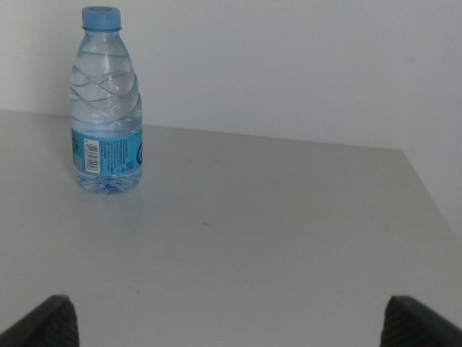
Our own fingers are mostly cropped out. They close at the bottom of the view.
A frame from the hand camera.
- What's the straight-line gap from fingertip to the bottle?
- 36.5 centimetres
